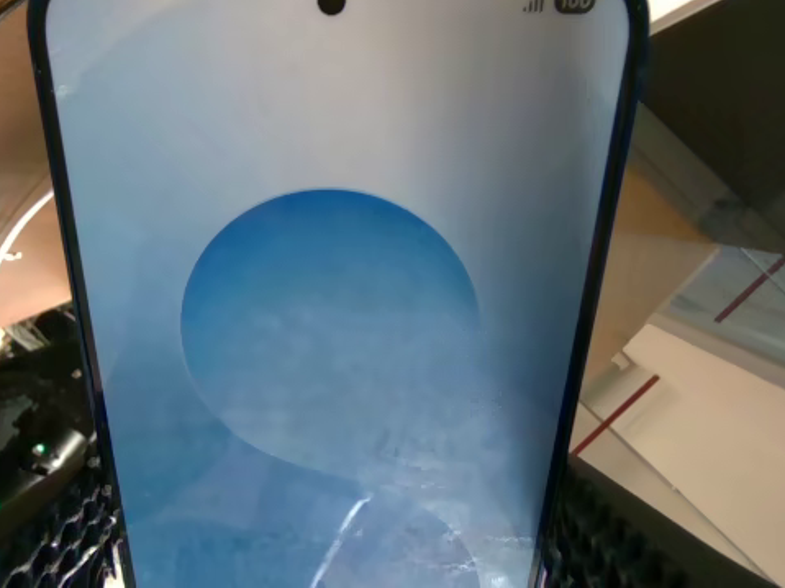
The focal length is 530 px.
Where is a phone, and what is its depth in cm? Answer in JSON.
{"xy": [338, 161], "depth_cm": 7.3}
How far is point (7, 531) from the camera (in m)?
0.066
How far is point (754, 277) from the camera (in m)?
2.717
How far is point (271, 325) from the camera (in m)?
0.081
